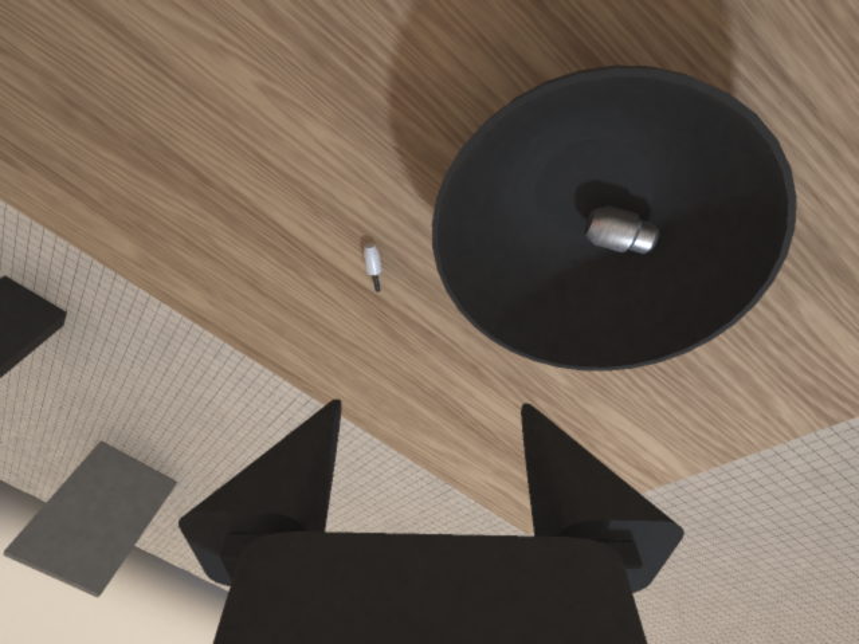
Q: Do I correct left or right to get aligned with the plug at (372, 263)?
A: left
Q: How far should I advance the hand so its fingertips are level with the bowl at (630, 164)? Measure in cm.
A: about 16.5 centimeters
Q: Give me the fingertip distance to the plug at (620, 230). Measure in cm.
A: about 17.6 centimeters
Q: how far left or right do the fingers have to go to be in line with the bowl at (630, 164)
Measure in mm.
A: right 108 millimeters
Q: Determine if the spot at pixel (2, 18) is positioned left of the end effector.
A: yes
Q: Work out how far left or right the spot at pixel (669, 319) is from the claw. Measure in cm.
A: right 13.4 centimeters
